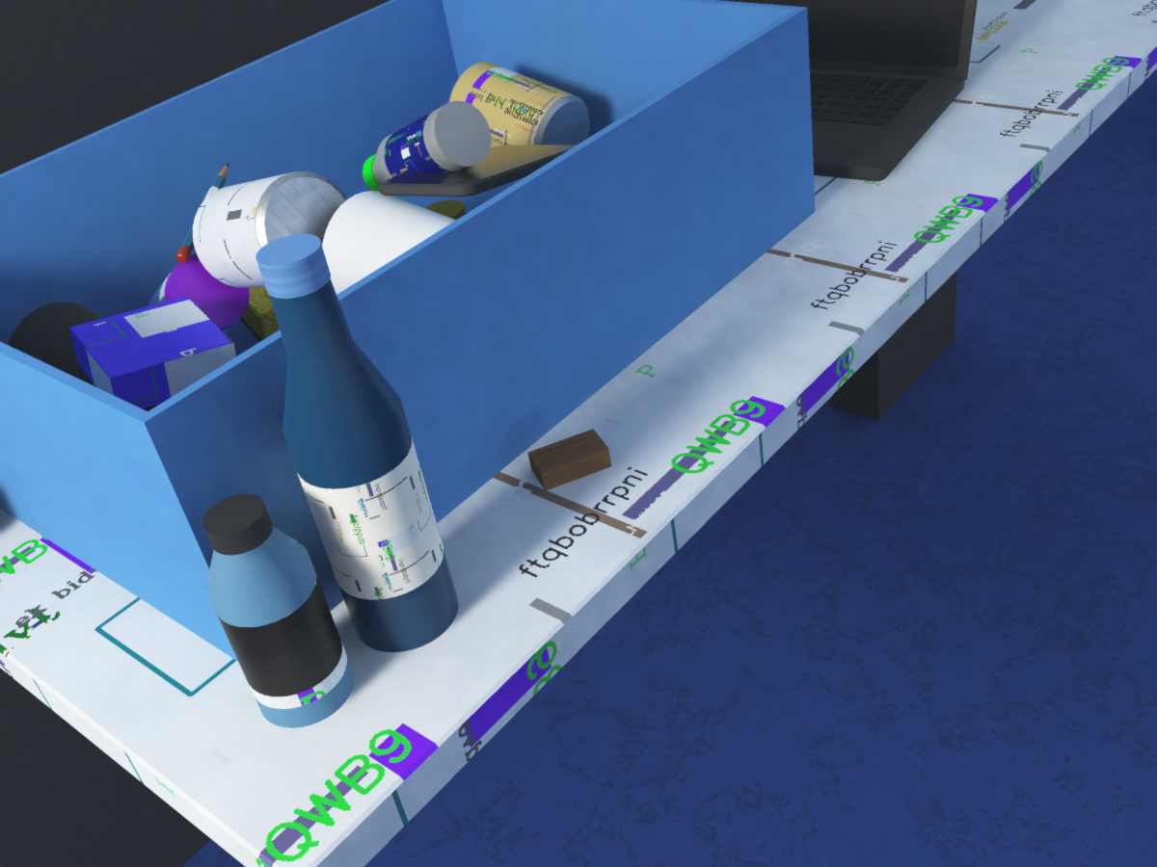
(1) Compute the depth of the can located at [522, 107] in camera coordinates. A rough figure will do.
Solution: 1013mm.
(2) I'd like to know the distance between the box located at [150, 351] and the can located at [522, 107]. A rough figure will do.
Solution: 403mm.
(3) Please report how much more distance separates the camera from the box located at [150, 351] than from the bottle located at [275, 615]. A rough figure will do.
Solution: 194mm.
